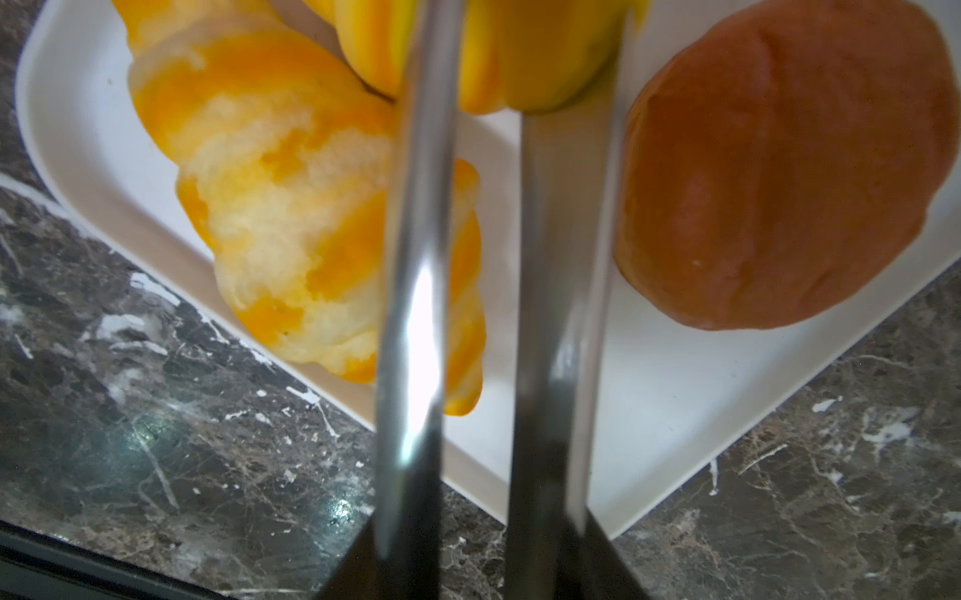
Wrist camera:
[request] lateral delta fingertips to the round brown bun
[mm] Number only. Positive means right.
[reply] 75
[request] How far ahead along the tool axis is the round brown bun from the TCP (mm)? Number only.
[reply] 26
